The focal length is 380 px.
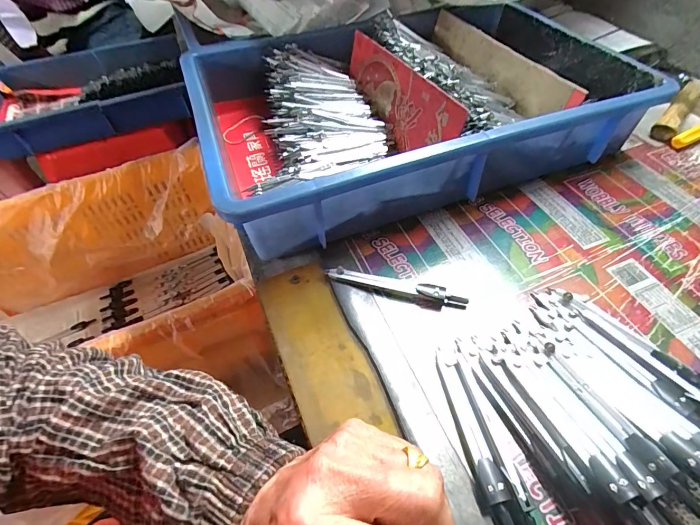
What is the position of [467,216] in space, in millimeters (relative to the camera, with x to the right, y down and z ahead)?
(113, -44, 359)

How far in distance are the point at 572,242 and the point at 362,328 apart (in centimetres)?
20.5

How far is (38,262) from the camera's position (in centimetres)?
64.7

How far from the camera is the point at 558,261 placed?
31.8cm

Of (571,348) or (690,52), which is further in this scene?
(690,52)

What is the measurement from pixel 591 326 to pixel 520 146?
16.2 centimetres

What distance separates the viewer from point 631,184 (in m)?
0.372

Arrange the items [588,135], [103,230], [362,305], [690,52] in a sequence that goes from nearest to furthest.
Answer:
[362,305] < [588,135] < [690,52] < [103,230]

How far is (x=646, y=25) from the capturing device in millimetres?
514

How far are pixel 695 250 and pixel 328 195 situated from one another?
319 millimetres

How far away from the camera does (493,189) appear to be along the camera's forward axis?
1.230 ft

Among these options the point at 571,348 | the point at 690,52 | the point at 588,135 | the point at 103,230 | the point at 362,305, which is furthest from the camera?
the point at 103,230

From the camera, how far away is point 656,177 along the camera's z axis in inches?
14.90

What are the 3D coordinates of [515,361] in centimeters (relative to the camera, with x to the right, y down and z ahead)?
(10.9, 6.5, 24.6)

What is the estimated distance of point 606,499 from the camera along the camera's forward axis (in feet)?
0.616

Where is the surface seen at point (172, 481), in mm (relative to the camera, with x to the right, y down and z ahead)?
(-91, 113, 198)

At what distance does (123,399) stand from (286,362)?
0.101 meters

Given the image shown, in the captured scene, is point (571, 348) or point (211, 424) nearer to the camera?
point (211, 424)

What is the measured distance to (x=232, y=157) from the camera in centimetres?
45.4

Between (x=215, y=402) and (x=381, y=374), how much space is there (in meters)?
0.107

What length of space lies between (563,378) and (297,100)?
14.53 inches

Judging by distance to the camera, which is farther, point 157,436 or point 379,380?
point 379,380

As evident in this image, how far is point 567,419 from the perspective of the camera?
215mm
